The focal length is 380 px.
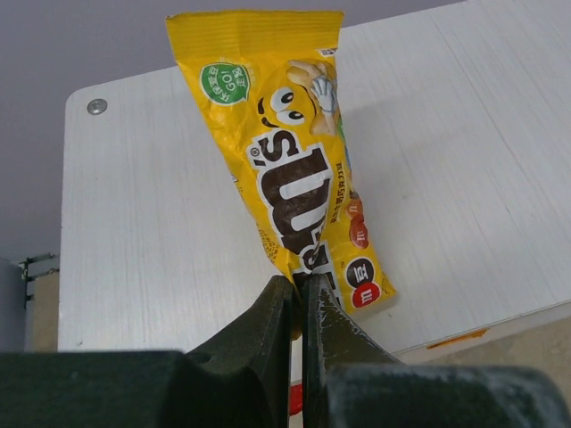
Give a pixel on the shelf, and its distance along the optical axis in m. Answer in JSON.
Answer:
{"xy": [518, 160], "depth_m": 0.189}

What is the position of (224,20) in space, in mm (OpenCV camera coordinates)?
(-18, -59, 119)

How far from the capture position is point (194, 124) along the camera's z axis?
22.6 cm

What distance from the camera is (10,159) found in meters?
0.429

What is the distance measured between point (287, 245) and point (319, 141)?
0.121ft

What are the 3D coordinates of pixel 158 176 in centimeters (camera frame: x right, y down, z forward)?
(-6.8, -2.0, 21.4)

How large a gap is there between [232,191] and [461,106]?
136 millimetres

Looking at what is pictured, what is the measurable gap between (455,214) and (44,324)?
0.588 m

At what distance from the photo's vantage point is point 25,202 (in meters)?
0.496

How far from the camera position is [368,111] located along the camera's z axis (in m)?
0.215

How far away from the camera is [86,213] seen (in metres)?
0.209

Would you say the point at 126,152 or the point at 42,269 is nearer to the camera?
the point at 126,152

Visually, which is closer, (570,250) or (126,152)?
(570,250)

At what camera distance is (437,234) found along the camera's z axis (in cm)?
17.8

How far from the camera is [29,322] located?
1.883ft

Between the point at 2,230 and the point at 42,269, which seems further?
the point at 42,269

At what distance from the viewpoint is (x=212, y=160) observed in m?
0.213

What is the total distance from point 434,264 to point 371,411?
0.156 meters
